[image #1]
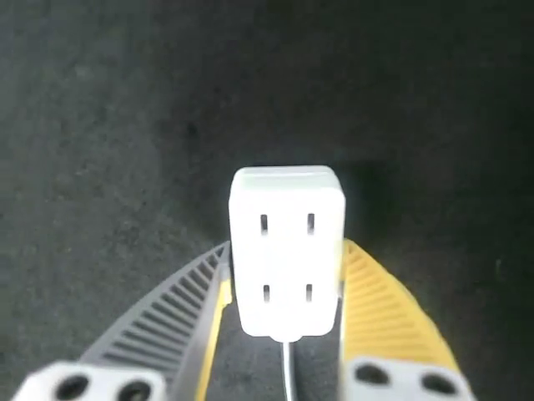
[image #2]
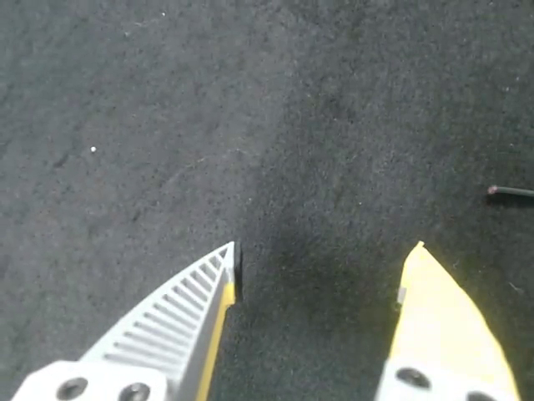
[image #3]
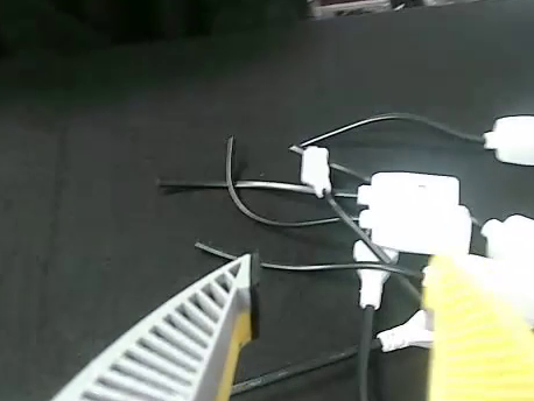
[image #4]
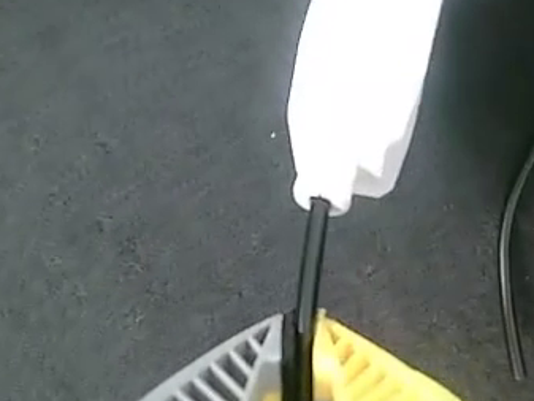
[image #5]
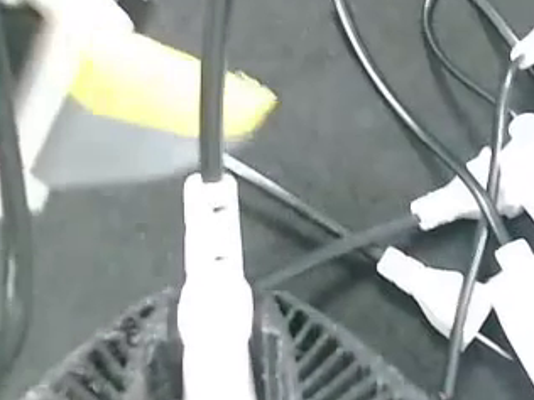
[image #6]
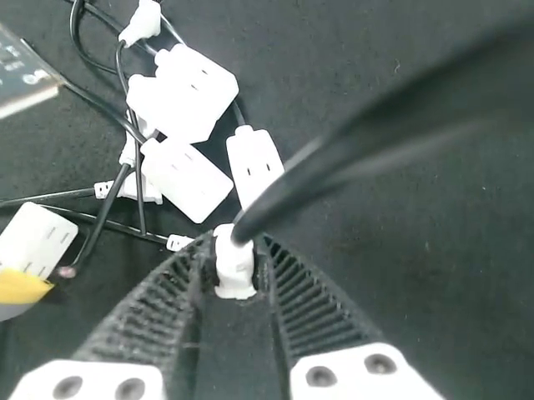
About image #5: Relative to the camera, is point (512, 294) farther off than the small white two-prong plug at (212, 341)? yes
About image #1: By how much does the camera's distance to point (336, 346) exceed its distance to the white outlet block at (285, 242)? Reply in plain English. The difference in camera distance, point (336, 346) minus the white outlet block at (285, 242), is 0.036 m.
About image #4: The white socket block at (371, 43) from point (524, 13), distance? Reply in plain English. The straight-line distance between the white socket block at (371, 43) and point (524, 13) is 0.065 m.
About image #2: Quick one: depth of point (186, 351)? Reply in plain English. The depth of point (186, 351) is 0.083 m.
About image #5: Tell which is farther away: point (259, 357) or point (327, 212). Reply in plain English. From the camera's viewpoint, the farther of point (259, 357) and point (327, 212) is point (327, 212).
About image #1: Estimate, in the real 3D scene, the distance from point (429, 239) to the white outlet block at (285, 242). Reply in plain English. The estimated distance from the white outlet block at (285, 242) to point (429, 239) is 0.050 m.
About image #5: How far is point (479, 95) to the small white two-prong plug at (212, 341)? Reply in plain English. In the real scene, point (479, 95) and the small white two-prong plug at (212, 341) are separated by 0.211 m, point to point.
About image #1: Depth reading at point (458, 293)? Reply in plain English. The camera depth at point (458, 293) is 0.127 m.
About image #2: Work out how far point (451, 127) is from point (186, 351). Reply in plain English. Point (451, 127) and point (186, 351) are 0.136 m apart.
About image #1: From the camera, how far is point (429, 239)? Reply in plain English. Measured from the camera, point (429, 239) is 0.120 m away.
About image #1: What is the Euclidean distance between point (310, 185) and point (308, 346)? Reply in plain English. Measured in 3D, the distance from point (310, 185) to point (308, 346) is 0.071 m.
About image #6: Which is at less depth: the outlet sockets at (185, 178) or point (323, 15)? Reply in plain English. Measured from the camera, the closer of the outlet sockets at (185, 178) and point (323, 15) is the outlet sockets at (185, 178).
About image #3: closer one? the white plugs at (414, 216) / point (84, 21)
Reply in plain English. In the depth comparison of the white plugs at (414, 216) and point (84, 21), the closer one is the white plugs at (414, 216).
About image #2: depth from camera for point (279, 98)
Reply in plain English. Measured from the camera, point (279, 98) is 0.159 m away.
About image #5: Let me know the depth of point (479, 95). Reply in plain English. The z-distance from the camera to point (479, 95) is 0.301 m.
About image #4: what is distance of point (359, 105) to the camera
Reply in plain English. Seen from the camera, point (359, 105) lies at a depth of 0.112 m.
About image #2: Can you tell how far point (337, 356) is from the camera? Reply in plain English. The range from the camera to point (337, 356) is 0.156 m.
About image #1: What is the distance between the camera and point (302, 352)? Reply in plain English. The distance from the camera to point (302, 352) is 0.140 m.
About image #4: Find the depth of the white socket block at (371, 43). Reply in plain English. The picture puts the white socket block at (371, 43) at a depth of 0.113 m.
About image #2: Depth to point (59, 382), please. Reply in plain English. Point (59, 382) has a depth from the camera of 0.070 m.
